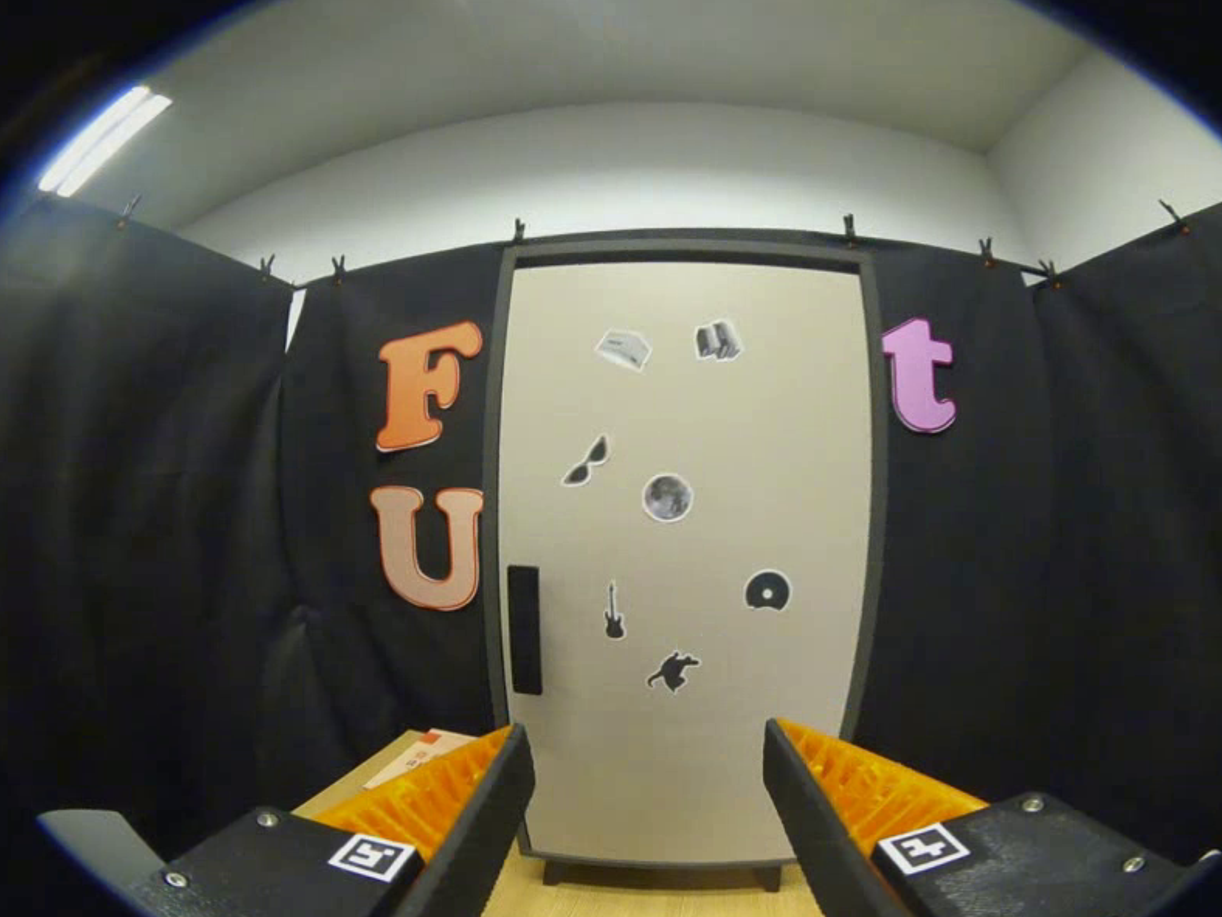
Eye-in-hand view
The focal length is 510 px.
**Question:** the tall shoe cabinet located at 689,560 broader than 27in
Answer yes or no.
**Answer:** No

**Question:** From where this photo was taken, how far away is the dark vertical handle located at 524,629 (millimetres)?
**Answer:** 430mm

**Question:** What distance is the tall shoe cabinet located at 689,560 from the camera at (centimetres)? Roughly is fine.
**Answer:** 42cm

